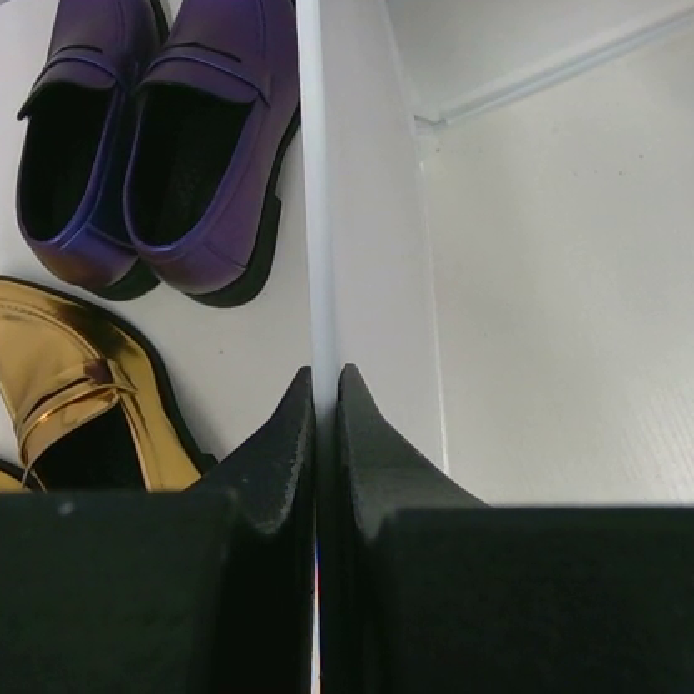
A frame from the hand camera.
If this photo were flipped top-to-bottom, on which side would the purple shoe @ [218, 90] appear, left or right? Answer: left
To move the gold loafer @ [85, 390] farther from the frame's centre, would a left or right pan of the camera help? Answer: right
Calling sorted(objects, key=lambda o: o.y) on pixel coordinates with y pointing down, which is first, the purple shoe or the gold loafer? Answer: the purple shoe
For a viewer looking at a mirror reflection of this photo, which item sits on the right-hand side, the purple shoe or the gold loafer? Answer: the gold loafer
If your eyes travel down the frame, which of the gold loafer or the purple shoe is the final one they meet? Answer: the gold loafer
